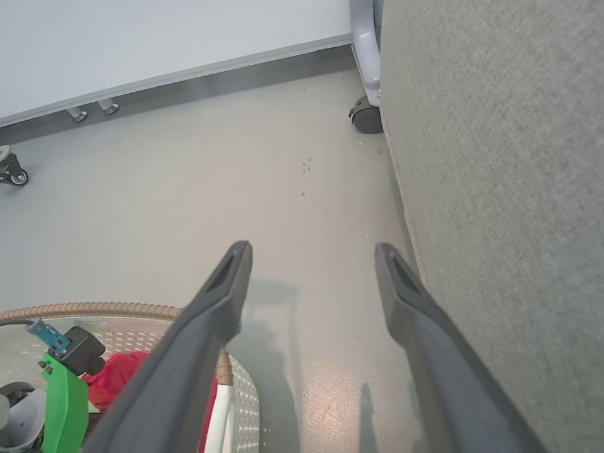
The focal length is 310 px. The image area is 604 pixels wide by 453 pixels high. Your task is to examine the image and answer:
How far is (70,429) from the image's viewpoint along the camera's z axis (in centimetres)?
23.1

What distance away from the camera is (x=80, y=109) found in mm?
753

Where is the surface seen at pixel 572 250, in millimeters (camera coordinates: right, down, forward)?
(85, 8, 95)

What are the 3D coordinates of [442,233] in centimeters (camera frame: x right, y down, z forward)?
(8.7, 0.4, 19.1)

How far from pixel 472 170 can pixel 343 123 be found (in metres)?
0.44

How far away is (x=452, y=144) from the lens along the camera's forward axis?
166 mm

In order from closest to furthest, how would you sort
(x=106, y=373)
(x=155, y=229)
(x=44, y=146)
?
1. (x=106, y=373)
2. (x=155, y=229)
3. (x=44, y=146)

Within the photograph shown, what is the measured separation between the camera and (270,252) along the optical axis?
442 millimetres

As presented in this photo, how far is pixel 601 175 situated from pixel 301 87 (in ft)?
2.04

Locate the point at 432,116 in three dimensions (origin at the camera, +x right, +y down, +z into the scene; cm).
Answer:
(8.2, -6.9, 19.2)

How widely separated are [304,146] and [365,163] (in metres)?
0.12

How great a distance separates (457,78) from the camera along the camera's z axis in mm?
158

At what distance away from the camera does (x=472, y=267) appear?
15.5 cm

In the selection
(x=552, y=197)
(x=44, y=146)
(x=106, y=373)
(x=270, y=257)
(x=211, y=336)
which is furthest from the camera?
(x=44, y=146)

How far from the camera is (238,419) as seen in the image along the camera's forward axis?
213 millimetres

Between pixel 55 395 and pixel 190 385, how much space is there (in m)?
0.27

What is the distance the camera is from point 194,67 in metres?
0.61

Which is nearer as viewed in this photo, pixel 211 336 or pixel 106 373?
pixel 211 336

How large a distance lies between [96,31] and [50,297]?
476 millimetres

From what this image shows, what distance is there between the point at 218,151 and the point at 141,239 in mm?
209

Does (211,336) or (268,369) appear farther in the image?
(268,369)

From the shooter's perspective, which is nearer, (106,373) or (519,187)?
(519,187)

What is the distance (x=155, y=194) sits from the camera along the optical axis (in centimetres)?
55.3
